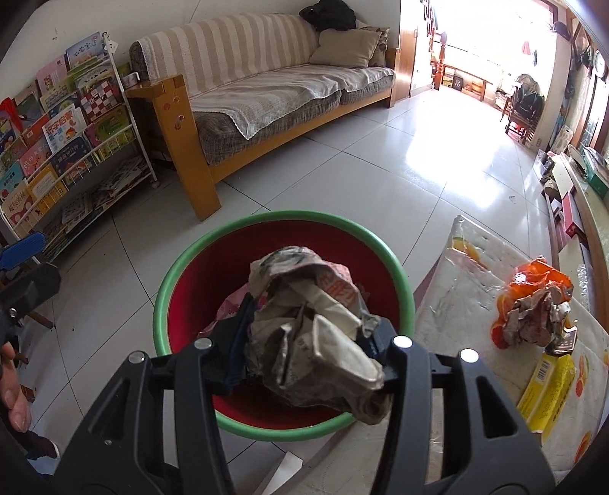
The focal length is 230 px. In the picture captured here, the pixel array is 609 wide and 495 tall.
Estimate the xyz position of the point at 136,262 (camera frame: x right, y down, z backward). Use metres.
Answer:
(-0.690, 0.101, -0.791)

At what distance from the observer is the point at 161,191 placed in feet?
3.534

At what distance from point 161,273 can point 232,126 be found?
1.969 feet

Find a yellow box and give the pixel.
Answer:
(548, 388)

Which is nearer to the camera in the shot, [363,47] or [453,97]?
[363,47]

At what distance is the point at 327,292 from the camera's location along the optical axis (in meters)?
0.099

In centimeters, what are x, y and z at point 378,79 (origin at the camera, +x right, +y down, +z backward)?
(53.3, -112.7, -132.1)

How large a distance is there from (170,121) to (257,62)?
3.140 feet

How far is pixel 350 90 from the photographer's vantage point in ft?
3.751

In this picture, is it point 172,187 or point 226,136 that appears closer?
point 226,136

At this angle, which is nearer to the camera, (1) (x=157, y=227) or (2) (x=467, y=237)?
(2) (x=467, y=237)

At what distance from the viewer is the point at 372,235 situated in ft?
0.773

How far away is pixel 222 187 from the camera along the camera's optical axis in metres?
1.056

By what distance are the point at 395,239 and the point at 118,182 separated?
139.8cm

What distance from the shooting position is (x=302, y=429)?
0.430 feet

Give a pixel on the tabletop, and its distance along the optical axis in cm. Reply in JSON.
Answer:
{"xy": [457, 305], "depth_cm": 21.4}

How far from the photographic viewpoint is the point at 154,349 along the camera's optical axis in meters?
0.577

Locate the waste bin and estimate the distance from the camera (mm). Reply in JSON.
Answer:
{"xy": [396, 267], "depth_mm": 209}

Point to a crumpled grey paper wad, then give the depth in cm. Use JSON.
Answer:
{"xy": [316, 331], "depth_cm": 7.6}

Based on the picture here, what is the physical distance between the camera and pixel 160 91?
1.644 ft

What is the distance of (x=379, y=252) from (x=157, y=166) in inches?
58.88
